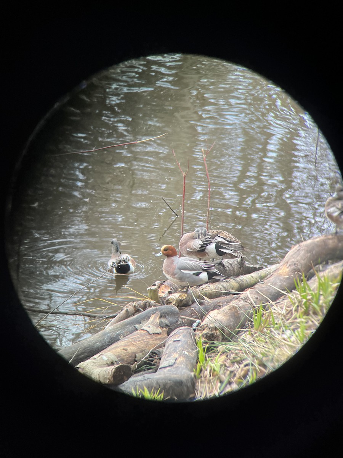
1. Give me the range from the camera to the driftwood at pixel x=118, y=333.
Approximately 2.67 meters.
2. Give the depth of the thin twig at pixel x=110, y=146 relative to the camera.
Approximately 3.18 meters.
